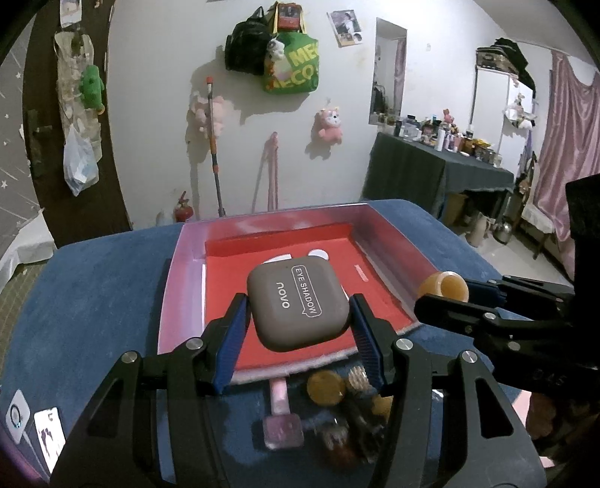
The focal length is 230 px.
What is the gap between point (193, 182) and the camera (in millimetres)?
1375

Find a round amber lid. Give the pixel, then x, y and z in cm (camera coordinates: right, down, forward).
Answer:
(326, 388), at (2.8, 14.4, 19.0)

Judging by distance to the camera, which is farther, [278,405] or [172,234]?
[172,234]

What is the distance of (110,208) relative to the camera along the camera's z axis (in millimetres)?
1050

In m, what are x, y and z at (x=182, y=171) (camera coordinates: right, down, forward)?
(-0.740, -0.436, 1.314)

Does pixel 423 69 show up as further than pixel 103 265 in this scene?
Yes

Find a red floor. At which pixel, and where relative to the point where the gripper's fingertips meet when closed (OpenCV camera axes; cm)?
(223, 278), offset (-11.0, 2.3, 19.8)

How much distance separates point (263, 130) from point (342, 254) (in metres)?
1.219

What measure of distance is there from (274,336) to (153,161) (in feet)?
5.024

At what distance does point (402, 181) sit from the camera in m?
1.411

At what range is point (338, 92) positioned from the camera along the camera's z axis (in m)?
1.305

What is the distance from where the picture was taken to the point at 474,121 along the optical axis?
1681 millimetres

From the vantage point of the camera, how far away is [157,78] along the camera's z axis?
0.918 meters

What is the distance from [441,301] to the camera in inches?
4.35

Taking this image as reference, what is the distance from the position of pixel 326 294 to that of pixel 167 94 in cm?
147.6

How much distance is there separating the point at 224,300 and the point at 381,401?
0.754 feet

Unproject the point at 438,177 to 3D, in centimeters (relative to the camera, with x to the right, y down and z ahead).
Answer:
(78.9, -34.6, 108.9)

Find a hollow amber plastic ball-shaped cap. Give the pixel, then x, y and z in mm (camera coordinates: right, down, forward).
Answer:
[444,287], at (94, 31, 125)

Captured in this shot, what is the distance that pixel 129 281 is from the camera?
0.992ft

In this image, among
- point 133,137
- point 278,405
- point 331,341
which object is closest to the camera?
point 278,405

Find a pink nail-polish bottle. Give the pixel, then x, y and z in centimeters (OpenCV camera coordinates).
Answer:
(281, 424), at (-1.4, 16.3, 15.6)
